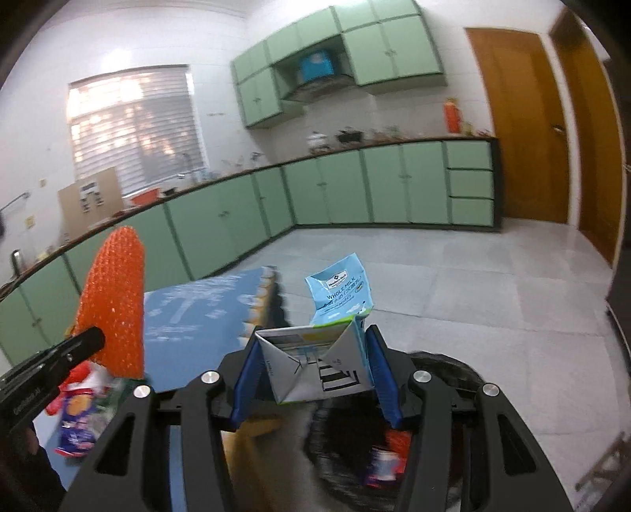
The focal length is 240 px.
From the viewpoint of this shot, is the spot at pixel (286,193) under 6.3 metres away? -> Yes
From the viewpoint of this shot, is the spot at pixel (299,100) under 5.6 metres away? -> Yes
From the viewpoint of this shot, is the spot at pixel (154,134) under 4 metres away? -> Yes
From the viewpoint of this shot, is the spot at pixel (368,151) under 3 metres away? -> Yes
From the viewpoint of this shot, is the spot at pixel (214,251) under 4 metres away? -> Yes
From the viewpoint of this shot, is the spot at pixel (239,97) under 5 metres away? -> Yes
